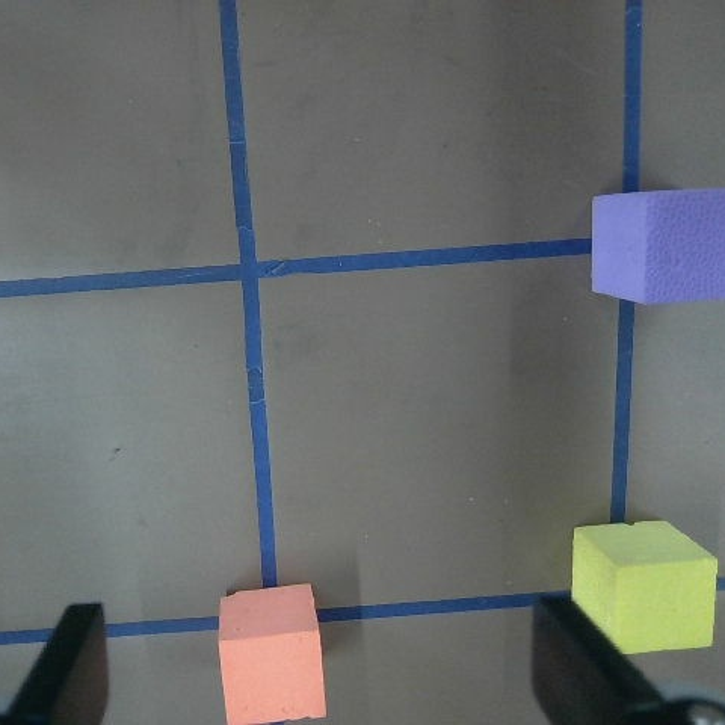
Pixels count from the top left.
- Looking down the gripper's axis, how far ahead of the tips is the block near [271, 660]? Give it in m.
- 0.247 meters
- Give the horizontal offset in the image from the fingertips to the block near [271, 660]. Give it in m.
- 0.008 meters to the left
- How big a vertical shift, in the tool frame, aims the gripper at the block near [271, 660]? Give it in m.
- 0.150 meters down
